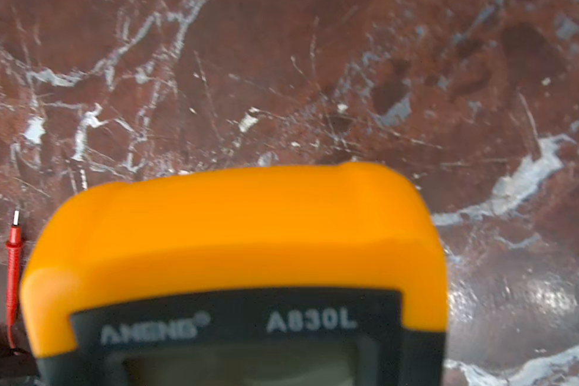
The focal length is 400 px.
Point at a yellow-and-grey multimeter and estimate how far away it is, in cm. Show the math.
Pixel: (236, 301)
Endpoints: (30, 342), (443, 342)
Size in the image = 443 - 30 = 413 px
Real size ≈ 6.0 cm
Distance = focal length * real size / size in the image = 400 * 6.0 / 413 = 5.8 cm
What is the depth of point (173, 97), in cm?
23.2
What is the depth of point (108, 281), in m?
0.06
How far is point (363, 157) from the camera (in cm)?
20.0
